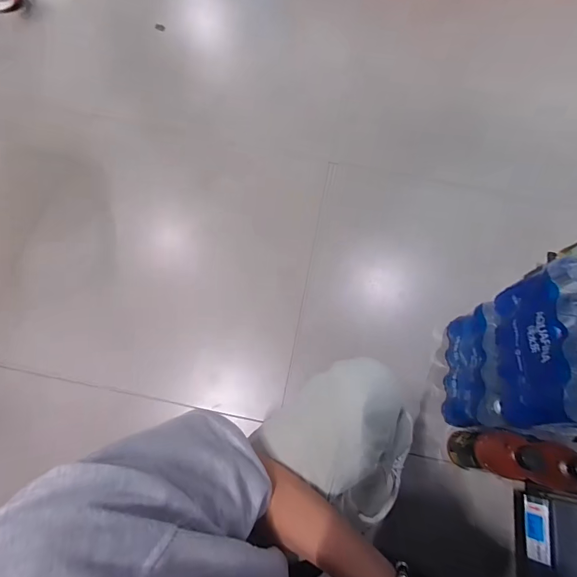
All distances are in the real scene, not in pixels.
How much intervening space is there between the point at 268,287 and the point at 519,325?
2.045 ft

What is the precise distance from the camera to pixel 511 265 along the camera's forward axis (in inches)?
38.54

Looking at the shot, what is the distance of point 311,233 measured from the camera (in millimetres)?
1050

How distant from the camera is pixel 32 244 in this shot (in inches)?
41.88

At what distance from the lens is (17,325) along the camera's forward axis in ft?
3.30

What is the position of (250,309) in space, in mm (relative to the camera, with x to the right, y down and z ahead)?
(-110, 60, 1044)

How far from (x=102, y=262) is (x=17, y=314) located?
26.3cm

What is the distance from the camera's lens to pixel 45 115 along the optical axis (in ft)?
3.83

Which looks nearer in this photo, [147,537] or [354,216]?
[147,537]

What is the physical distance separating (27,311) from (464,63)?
1.51m

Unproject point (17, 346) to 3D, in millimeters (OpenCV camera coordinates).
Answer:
(-737, 158, 988)

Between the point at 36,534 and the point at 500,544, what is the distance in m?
0.92

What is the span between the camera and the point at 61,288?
1.05 metres

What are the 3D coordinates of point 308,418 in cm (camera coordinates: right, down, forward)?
(2.5, 16.3, 46.1)

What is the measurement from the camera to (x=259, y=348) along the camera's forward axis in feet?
3.22

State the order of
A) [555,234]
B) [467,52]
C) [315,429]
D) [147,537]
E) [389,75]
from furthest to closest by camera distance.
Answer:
[389,75]
[467,52]
[555,234]
[315,429]
[147,537]

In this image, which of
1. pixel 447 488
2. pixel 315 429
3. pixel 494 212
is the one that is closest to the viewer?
pixel 315 429

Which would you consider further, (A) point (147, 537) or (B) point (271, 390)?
(B) point (271, 390)

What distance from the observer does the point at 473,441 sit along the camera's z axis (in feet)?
2.46

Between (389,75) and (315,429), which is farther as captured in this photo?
(389,75)

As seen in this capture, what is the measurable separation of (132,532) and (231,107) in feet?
4.87

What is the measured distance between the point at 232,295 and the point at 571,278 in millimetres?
798

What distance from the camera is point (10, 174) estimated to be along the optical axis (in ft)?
3.60
